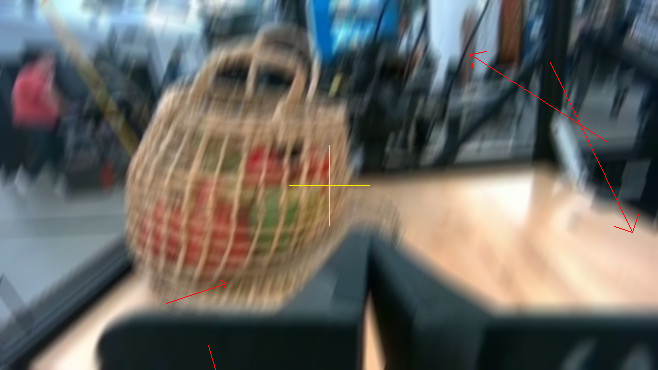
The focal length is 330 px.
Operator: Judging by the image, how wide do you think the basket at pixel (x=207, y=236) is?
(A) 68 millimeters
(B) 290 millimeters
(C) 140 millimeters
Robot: B
